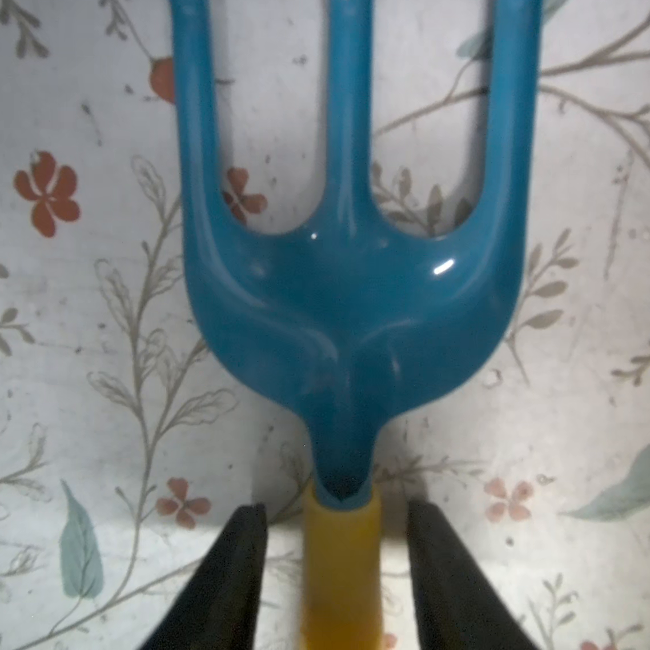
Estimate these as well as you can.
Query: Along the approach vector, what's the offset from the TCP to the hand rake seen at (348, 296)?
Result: Approximately 11 mm.
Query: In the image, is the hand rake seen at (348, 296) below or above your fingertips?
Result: Above.
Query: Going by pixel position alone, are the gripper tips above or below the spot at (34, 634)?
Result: Above.
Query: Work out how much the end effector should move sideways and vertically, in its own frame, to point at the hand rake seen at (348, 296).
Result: 4 mm to the right and 53 mm up.
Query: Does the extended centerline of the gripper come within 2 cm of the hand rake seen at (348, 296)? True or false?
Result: False.
